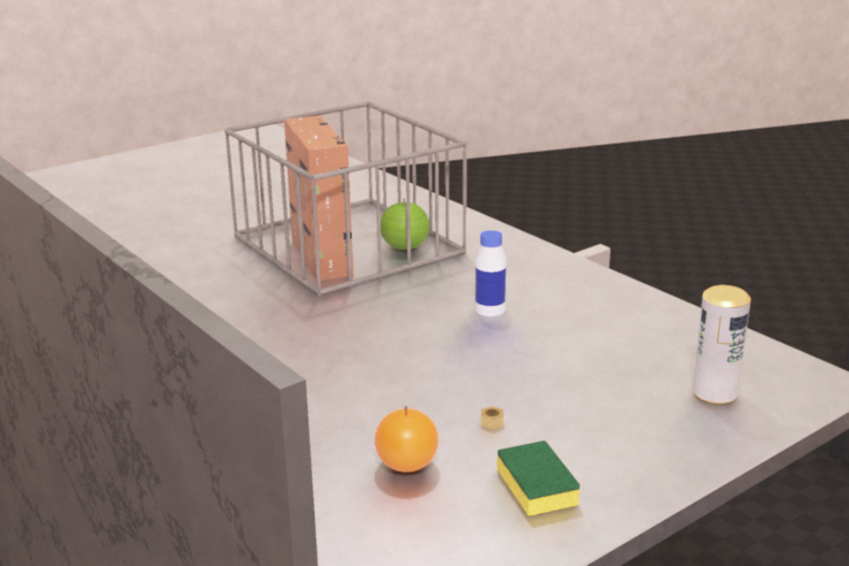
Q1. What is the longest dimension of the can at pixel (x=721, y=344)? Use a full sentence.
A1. The longest side of the can at pixel (x=721, y=344) is approximately 0.14 metres.

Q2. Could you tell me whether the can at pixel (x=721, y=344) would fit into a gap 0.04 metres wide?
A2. no

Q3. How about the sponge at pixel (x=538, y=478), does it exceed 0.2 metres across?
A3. no

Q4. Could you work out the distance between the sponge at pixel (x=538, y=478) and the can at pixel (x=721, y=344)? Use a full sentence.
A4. The sponge at pixel (x=538, y=478) and the can at pixel (x=721, y=344) are 0.29 metres apart.

